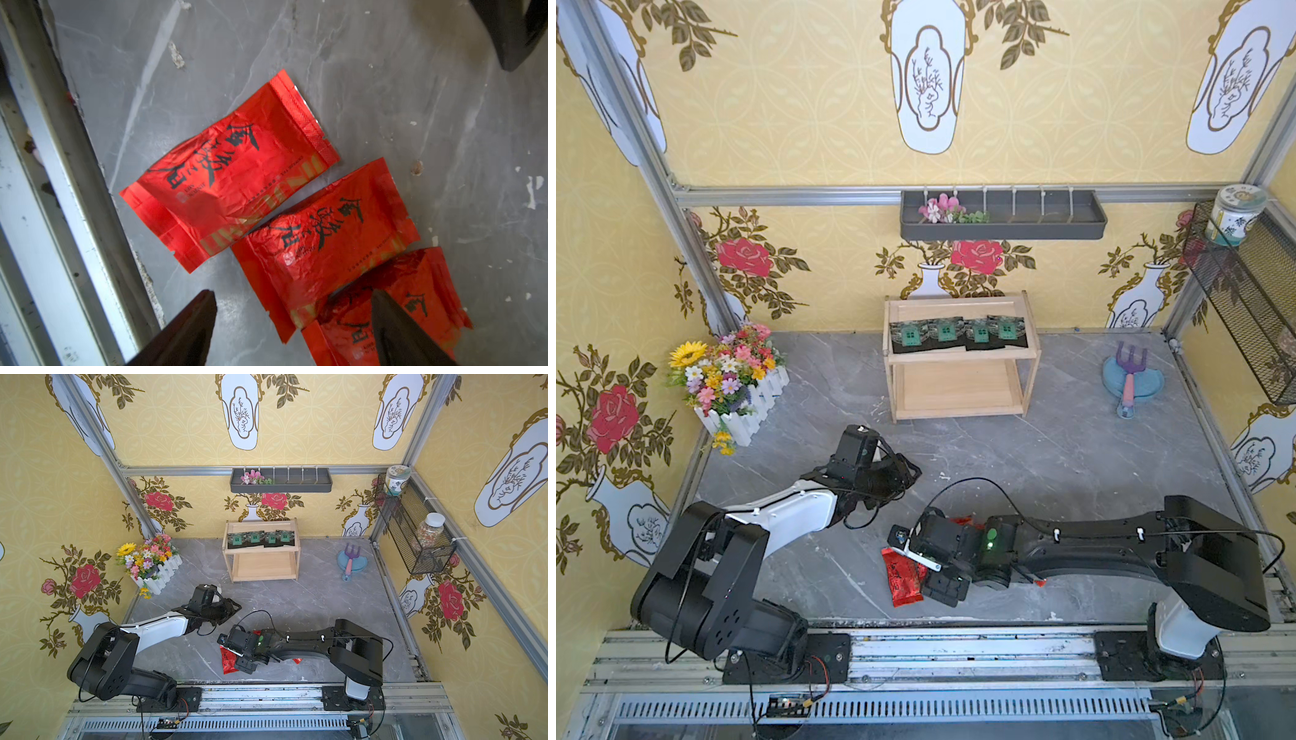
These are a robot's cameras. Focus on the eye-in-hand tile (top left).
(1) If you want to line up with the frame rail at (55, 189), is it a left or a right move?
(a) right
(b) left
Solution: b
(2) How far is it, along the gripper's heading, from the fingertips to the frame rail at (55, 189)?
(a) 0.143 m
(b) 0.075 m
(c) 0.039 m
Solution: c
